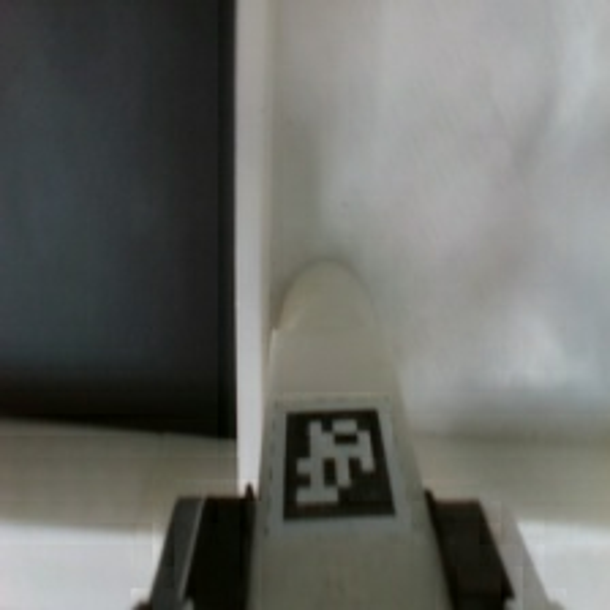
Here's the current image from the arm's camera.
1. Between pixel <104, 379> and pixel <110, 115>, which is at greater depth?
Pixel <104, 379>.
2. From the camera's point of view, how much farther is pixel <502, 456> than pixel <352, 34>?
3 cm.
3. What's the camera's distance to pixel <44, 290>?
14 cm.
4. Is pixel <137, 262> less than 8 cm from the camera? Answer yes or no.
No.
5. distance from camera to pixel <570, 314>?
14 cm.
